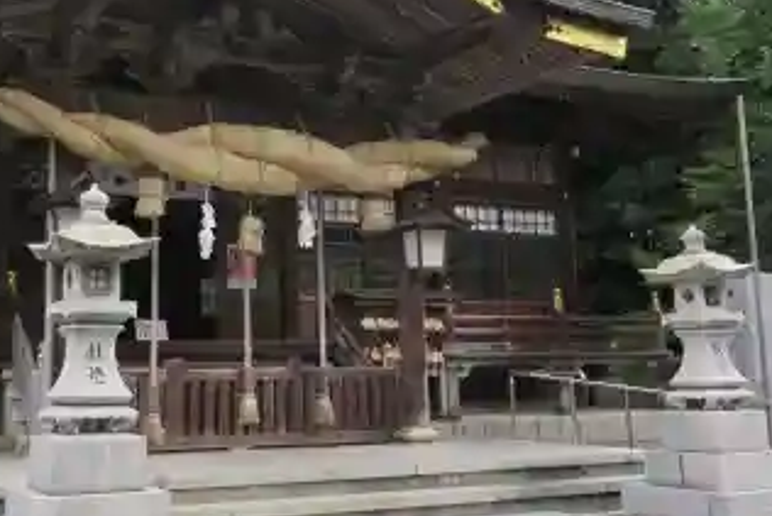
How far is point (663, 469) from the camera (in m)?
7.574
